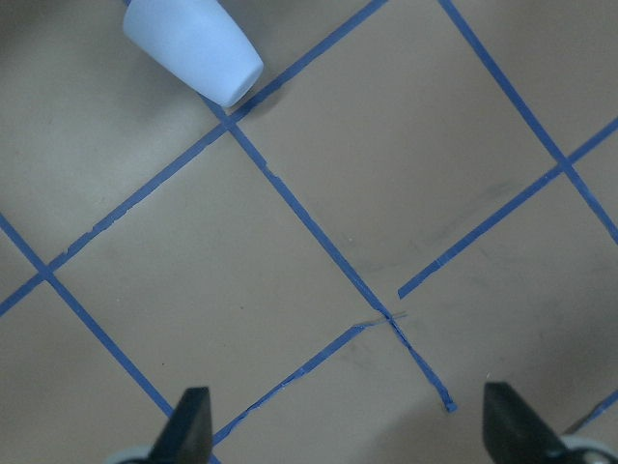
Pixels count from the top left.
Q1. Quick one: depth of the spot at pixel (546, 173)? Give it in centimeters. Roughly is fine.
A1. about 45 centimetres

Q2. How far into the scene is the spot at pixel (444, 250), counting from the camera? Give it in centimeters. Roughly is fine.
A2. about 46 centimetres

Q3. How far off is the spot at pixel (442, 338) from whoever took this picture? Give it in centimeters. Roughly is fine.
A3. about 47 centimetres

